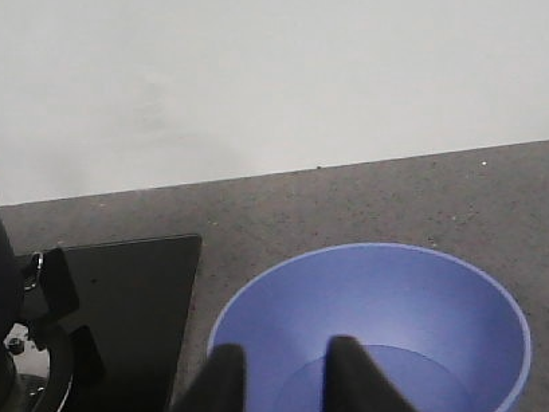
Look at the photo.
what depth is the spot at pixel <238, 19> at about 55.2 cm
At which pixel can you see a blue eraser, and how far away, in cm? I don't see a blue eraser.
